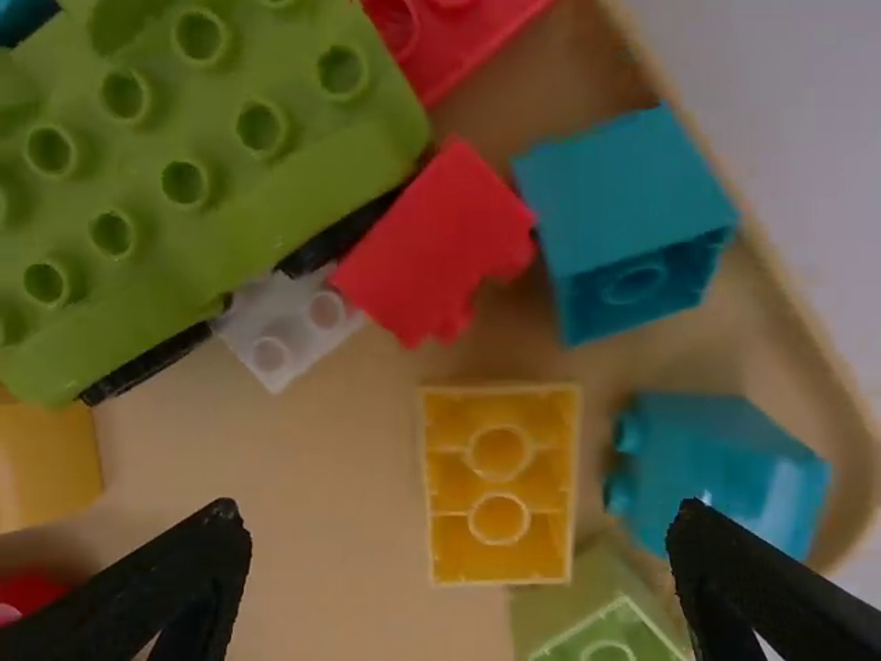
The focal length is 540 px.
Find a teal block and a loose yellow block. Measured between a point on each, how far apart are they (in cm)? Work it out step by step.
Teal block: at (723, 468), depth ≈ 10.9 cm
Loose yellow block: at (499, 478), depth ≈ 11.4 cm
Offset in the image plane ≈ 4.6 cm
Depth offset = 11.4 - 10.9 = 0.5 cm
Straight-line distance = √(offset in the image plane² + depth offset²) = √(4.6² + 0.5²) = 4.6 cm
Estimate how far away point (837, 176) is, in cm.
11.8
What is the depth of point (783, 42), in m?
0.11
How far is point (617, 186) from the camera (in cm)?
9.7
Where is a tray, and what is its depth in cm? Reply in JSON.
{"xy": [317, 482], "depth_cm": 13.9}
